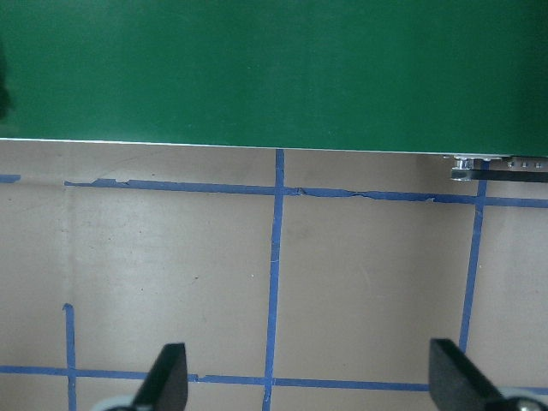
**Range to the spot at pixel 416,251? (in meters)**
about 0.477 metres

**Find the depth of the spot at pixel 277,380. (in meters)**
about 0.498 metres

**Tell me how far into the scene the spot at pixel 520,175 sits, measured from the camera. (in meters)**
about 0.404 metres

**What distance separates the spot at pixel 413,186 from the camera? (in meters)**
about 0.466 metres

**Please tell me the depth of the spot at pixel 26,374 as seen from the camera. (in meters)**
about 0.496 metres

